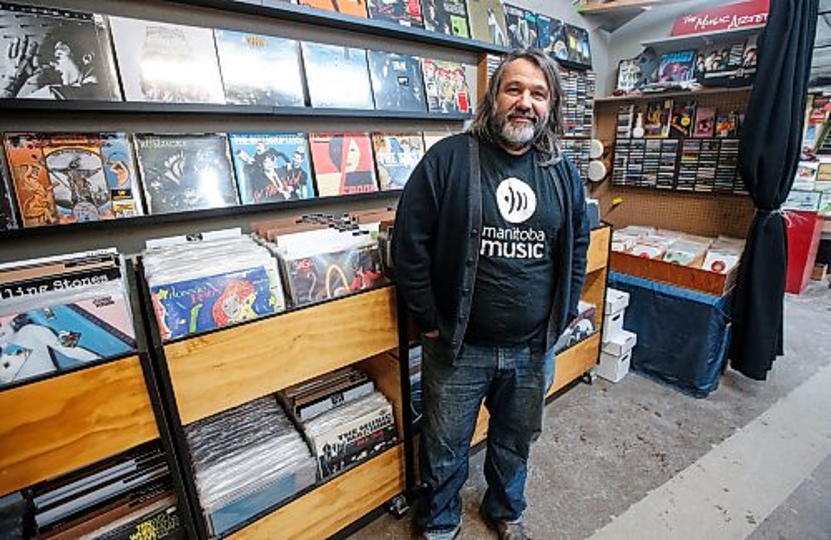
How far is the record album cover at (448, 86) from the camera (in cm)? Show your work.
Edge pixels: (445, 61), (445, 113)
Actual size ≈ 25.0 cm
Apparent size = 113 − 61 = 52 px
Focal length ≈ 420 px
Distance = focal length × actual size / apparent size = 420 × 25.0 / 52 = 201.9 cm
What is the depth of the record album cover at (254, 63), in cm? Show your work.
Edge pixels: (220, 68), (300, 68)
Actual size ≈ 28.0 cm
Apparent size = 300 − 220 = 80 px
Distance = focal length × actual size / apparent size = 420 × 28.0 / 80 = 147.0 cm
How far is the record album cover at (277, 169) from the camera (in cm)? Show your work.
Edge pixels: (234, 167), (311, 167)
Actual size ≈ 28.2 cm
Apparent size = 311 − 234 = 77 px
Distance = focal length × actual size / apparent size = 420 × 28.2 / 77 = 153.8 cm
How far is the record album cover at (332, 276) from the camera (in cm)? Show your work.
Edge pixels: (285, 284), (380, 264)
Actual size ≈ 28.3 cm
Apparent size = √((380 − 285)² + (284 − 264)²) = 97 px
Distance = focal length × actual size / apparent size = 420 × 28.3 / 97 = 122.5 cm
